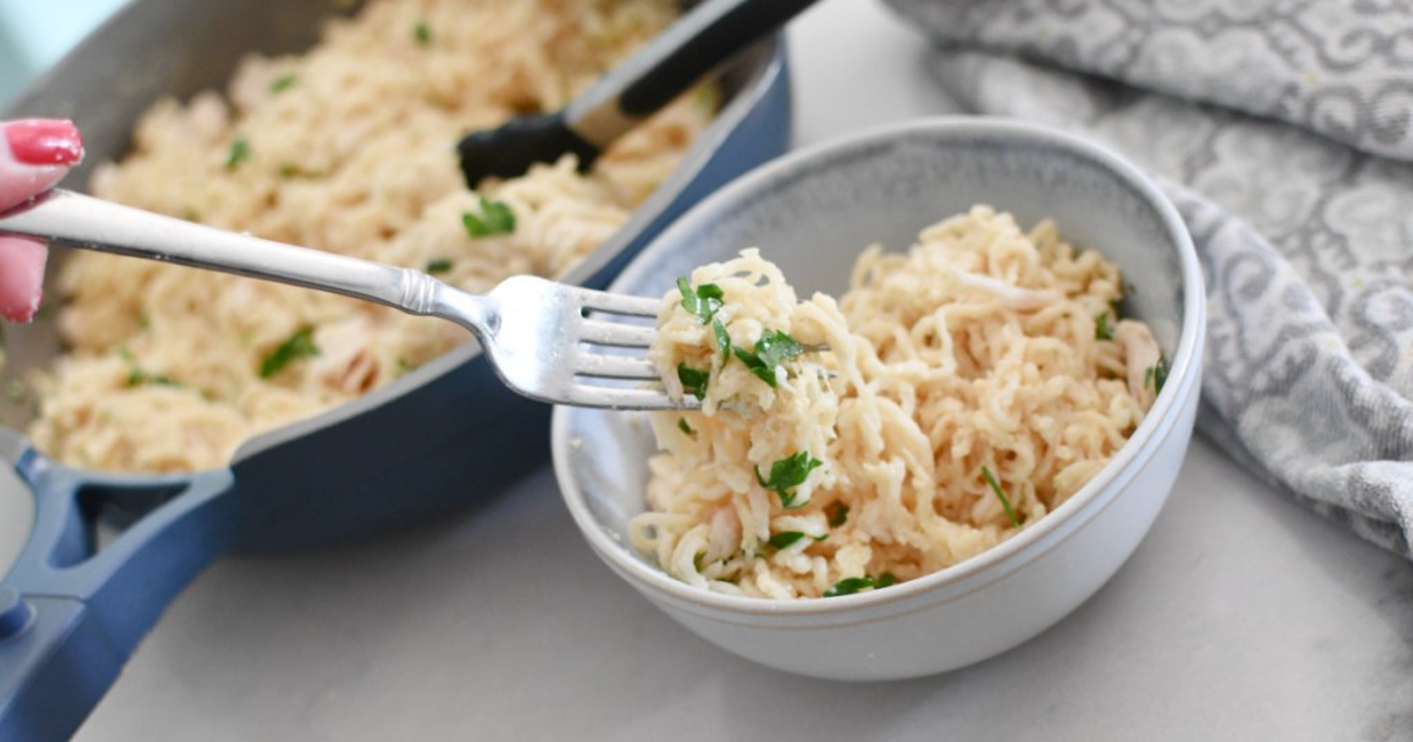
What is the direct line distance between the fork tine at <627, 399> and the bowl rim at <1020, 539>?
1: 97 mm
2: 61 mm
1

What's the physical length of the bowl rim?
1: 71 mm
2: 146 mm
2

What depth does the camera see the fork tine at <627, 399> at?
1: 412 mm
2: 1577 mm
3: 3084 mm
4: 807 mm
1

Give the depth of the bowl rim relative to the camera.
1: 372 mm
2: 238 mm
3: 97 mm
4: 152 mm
1

